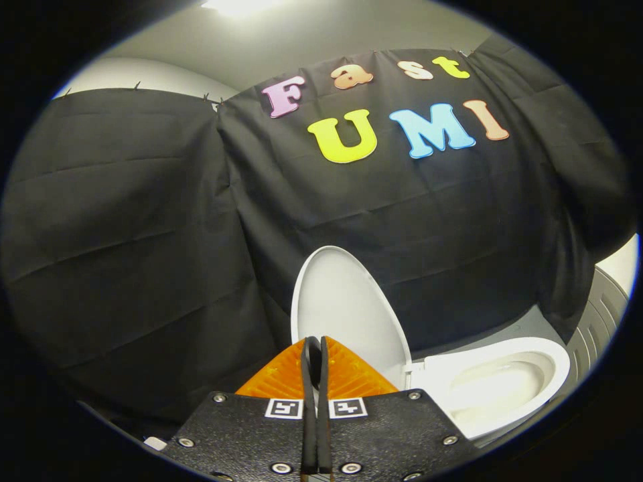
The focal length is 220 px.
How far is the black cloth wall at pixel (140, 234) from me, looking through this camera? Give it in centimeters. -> 57.0
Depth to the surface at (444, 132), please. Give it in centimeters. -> 80.1
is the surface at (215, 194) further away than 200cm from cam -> No
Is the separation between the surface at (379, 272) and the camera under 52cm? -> No
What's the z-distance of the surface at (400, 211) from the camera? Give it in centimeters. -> 89.0
